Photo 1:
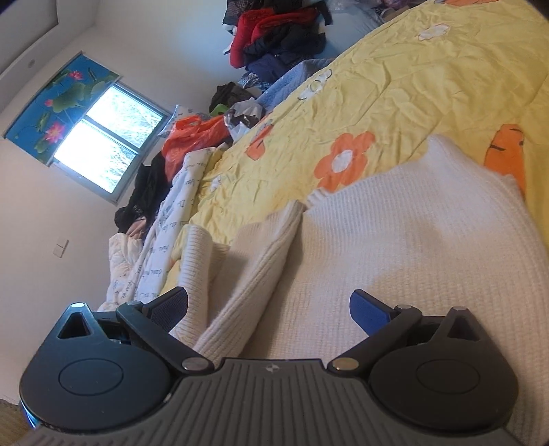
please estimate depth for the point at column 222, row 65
216.6 centimetres
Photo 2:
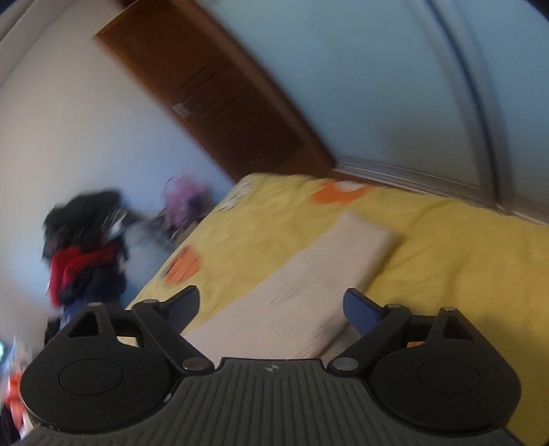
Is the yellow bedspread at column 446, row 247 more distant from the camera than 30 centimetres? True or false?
false
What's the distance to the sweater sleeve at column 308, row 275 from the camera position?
22.4 centimetres
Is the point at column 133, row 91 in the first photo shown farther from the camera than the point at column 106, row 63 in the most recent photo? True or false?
true
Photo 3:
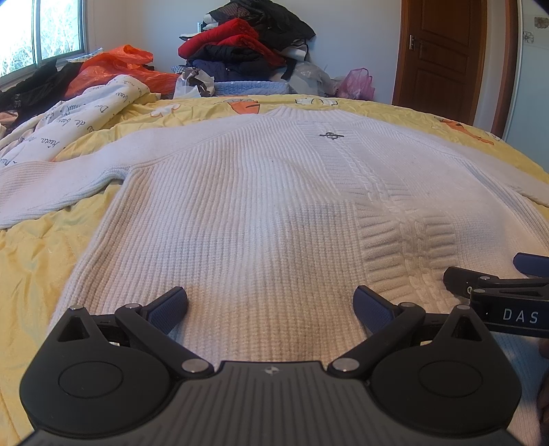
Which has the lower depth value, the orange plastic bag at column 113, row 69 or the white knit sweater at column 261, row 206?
the white knit sweater
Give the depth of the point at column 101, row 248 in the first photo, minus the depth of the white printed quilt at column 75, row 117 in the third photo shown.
145.2 centimetres
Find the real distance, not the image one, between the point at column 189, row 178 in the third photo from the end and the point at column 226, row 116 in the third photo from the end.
26.5 centimetres
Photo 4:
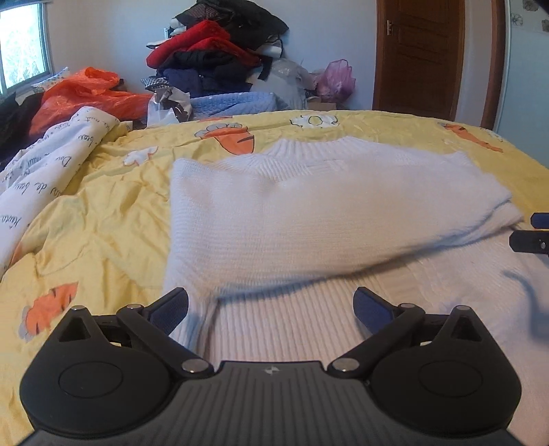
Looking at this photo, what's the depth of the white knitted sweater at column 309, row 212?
23.0 centimetres
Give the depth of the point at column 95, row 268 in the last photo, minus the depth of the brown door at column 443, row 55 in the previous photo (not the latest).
-125.3 centimetres
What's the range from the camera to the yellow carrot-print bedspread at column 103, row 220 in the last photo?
24.9 centimetres
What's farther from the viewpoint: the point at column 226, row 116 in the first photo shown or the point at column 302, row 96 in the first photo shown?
the point at column 226, row 116 in the first photo shown
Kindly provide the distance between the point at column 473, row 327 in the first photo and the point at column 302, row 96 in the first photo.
56.0 centimetres
